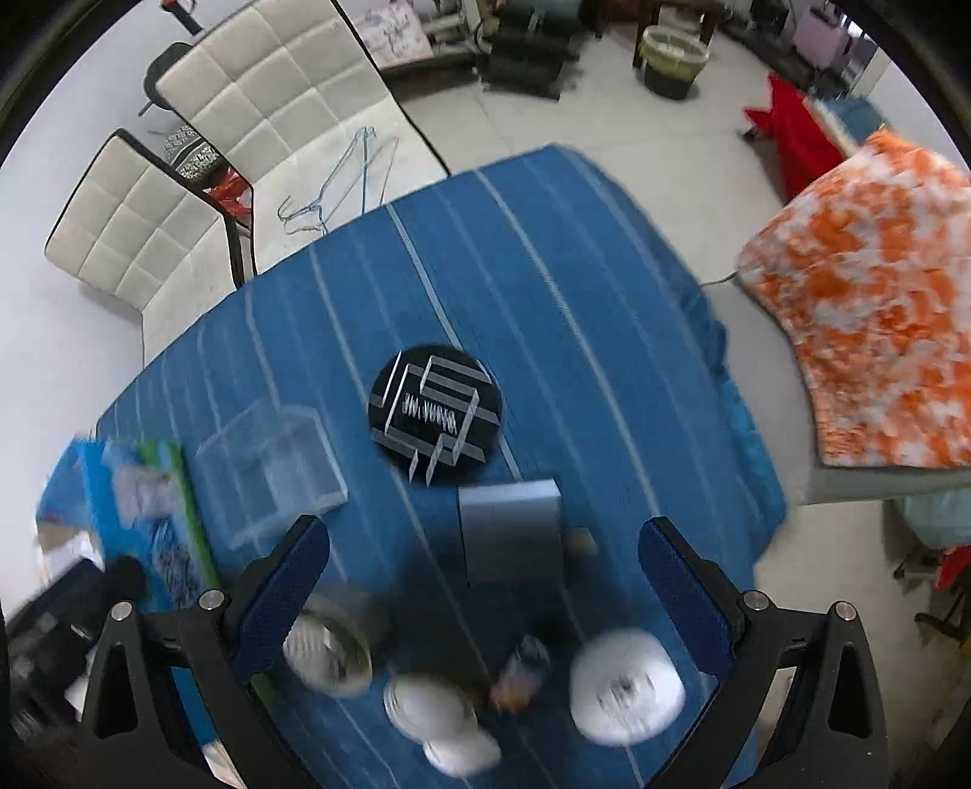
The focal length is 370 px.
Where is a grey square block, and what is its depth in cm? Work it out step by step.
Pixel: (509, 538)
Endpoints: (462, 539), (563, 530)
Span in the image = sqrt((563 - 462)^2 + (539 - 530)^2) = 101 px
True span: about 5.1 cm
Depth = focal length * true span / span in the image = 370 * 5.1 / 101 = 18.7 cm
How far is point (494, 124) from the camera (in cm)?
101.7
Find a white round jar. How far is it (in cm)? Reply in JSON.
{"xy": [624, 686], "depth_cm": 15.5}
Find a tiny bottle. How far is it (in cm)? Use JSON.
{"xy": [521, 668], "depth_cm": 18.9}
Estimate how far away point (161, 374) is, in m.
0.267
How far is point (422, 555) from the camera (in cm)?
21.5
